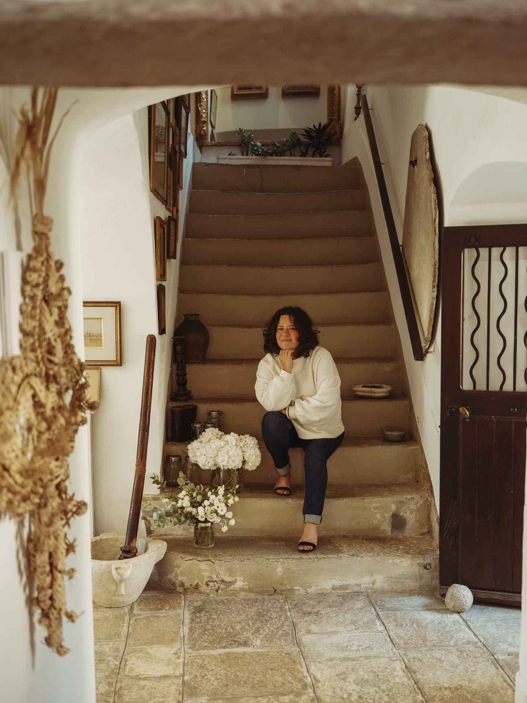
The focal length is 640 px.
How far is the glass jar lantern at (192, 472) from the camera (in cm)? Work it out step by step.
Edges: (186, 455), (198, 484)
Physical size ≈ 17.2 cm
Size in the image = √((198 - 186)² + (484 - 455)²) = 31 px
Depth = focal length × physical size / size in the image = 640 × 17.2 / 31 = 355.1 cm
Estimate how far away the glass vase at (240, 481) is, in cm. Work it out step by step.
Edges: (240, 468), (239, 493)
Physical size ≈ 13.5 cm
Size in the image = √((240 - 239)² + (493 - 468)²) = 25 px
Depth = focal length × physical size / size in the image = 640 × 13.5 / 25 = 345.6 cm
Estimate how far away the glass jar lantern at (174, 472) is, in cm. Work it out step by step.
Edges: (173, 455), (172, 486)
Physical size ≈ 17.8 cm
Size in the image = √((173 - 172)² + (486 - 455)²) = 31 px
Depth = focal length × physical size / size in the image = 640 × 17.8 / 31 = 367.5 cm
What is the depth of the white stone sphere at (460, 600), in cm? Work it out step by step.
Edges: (459, 584), (459, 613)
Physical size ≈ 13.1 cm
Size in the image = 613 - 584 = 29 px
Depth = focal length × physical size / size in the image = 640 × 13.1 / 29 = 289.1 cm
